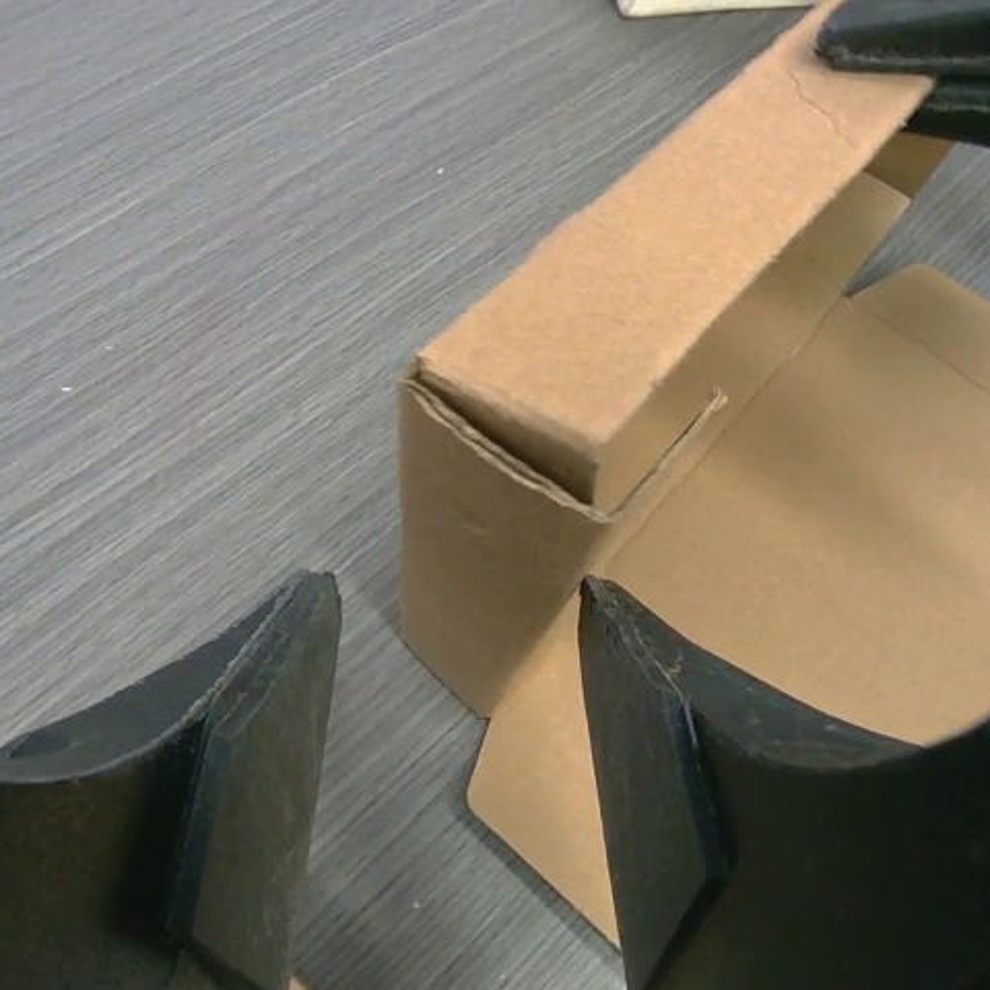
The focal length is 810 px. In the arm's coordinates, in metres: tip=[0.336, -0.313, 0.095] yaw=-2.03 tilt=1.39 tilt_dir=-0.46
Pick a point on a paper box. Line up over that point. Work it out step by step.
Paper box: pixel (578, 351)
Where the gripper would land: (458, 598)
Error right in the picture ≈ 0.014 m
Error up in the picture ≈ 0.012 m
Picture right, in the arm's axes = (cos(yaw), sin(yaw)) = (cos(-2.03), sin(-2.03)) = (-0.443, -0.896)
Picture up, in the arm's axes = (-sin(yaw), cos(yaw)) = (0.896, -0.443)
Move = error right × picture right + error up × picture up = 0.014 × (-0.443, -0.896) + 0.012 × (0.896, -0.443) = (0.005, -0.018) m
Target = tip + move = (0.336, -0.313) + (0.005, -0.018) = (0.341, -0.331) m
Length of the move = √(0.005² + (-0.018)²) = 0.019 m
Lined up to begin with (within 0.02 m)? 0.019 < 0.02, so yes
